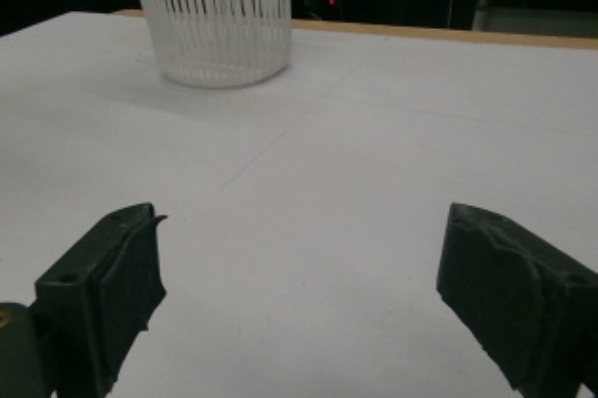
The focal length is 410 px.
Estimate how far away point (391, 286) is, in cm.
17.4
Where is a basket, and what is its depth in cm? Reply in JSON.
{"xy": [218, 33], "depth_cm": 31.1}
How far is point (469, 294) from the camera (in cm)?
9.1
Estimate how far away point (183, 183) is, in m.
0.247
